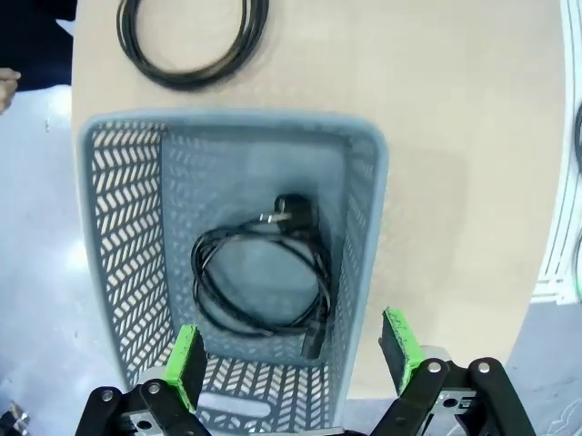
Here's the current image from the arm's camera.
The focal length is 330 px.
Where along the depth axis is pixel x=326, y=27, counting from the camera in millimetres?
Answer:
279 mm.
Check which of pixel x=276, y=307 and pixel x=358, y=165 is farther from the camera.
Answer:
Pixel x=276, y=307.
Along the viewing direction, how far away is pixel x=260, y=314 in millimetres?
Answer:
379 mm.
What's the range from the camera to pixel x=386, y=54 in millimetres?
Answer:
283 mm.
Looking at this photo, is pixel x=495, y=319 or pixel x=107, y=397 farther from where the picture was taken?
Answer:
Pixel x=495, y=319.
